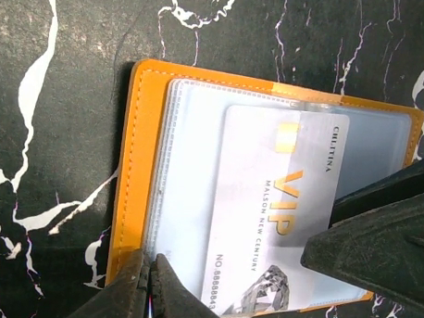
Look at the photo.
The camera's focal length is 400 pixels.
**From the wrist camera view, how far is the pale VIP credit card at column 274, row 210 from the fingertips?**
5.6 cm

